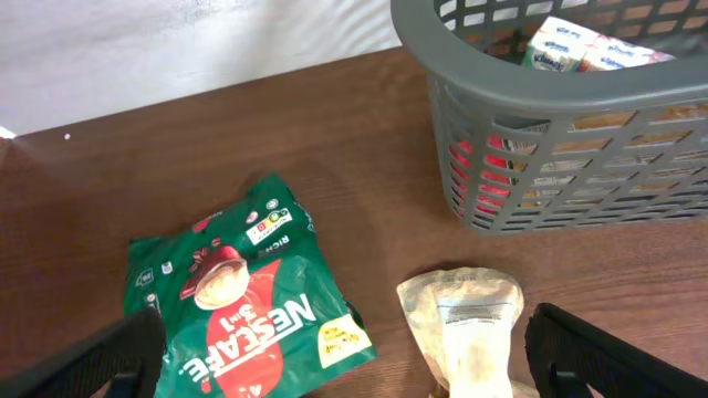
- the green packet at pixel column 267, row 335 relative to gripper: Left: 3.2 inches, down: 7.5 inches, forward: 6.9 inches.
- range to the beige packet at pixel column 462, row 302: 12.9 inches.
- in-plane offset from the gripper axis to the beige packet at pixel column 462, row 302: Right: 3.9 inches, down: 6.2 inches.
